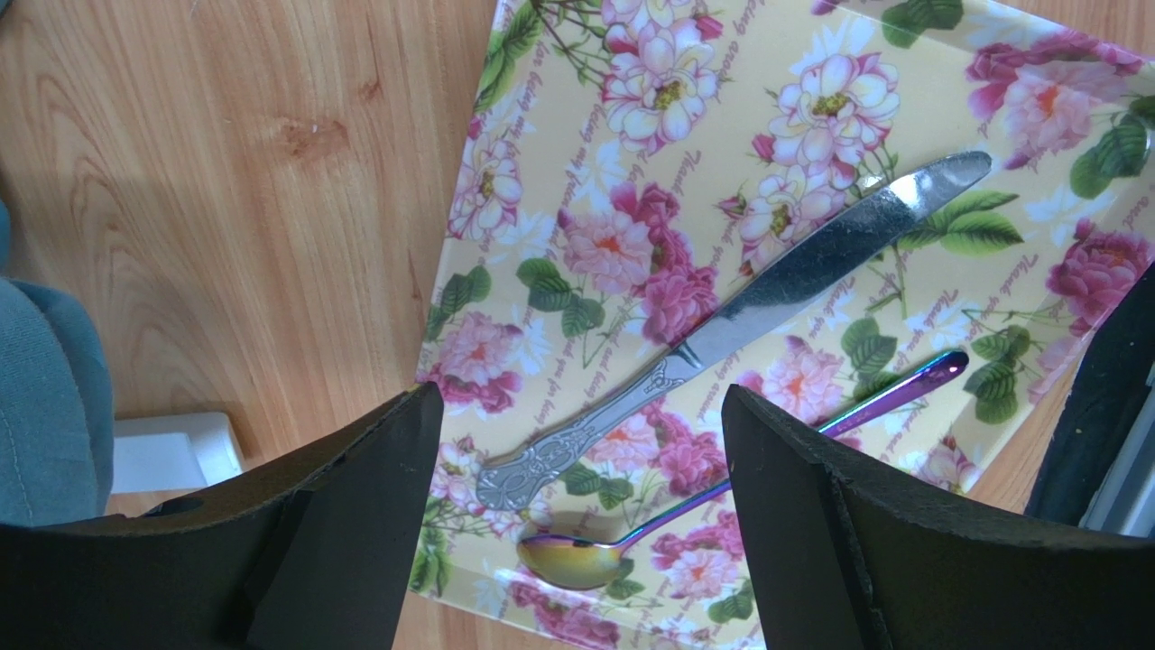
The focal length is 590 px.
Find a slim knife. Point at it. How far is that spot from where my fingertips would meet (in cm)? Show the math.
Where the fingertips would meet: at (582, 405), depth: about 14.9 cm
Slim knife: at (891, 210), depth: about 19.0 cm
Forward = object depth - fingertip depth = 19.0 - 14.9 = 4.1 cm
Right of the fingertips: about 10.1 cm
Down from the fingertips: about -5.8 cm
Total distance = sqrt(forward^2 + right^2 + down^2) = sqrt(4.1^2 + 10.1^2 + (-5.8)^2) = 12.3 cm
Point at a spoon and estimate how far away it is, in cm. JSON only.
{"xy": [575, 562], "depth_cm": 26.5}
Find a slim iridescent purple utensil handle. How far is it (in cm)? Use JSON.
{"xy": [944, 366], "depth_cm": 21.2}
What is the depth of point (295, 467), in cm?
9.1
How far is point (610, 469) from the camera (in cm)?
25.2
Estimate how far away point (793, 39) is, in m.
0.176
